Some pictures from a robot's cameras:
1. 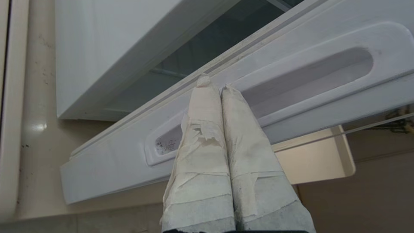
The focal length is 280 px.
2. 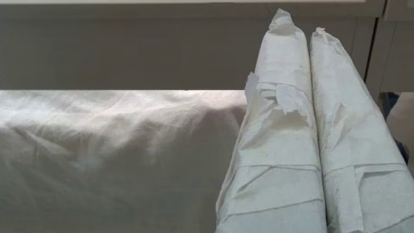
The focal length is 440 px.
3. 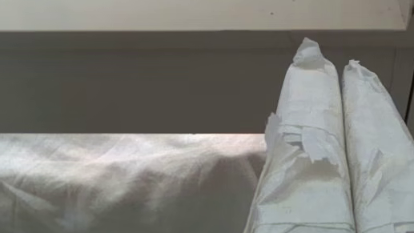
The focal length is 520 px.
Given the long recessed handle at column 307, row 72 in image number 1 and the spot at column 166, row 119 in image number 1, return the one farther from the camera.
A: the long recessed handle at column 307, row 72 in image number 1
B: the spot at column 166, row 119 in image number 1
B
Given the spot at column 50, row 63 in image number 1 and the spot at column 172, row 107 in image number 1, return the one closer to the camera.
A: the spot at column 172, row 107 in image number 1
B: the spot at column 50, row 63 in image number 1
A
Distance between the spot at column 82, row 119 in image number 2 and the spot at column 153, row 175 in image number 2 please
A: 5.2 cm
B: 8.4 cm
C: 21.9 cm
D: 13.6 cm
D
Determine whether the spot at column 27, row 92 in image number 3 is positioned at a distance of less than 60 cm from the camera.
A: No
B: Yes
B
